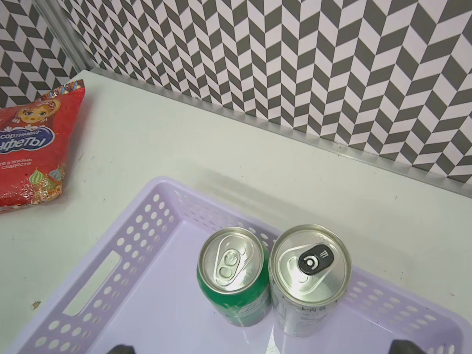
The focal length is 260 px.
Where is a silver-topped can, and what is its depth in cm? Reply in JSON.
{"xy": [310, 260], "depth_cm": 18.3}
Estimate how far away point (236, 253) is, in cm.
21.7
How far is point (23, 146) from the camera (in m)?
0.414
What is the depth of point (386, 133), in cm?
37.9
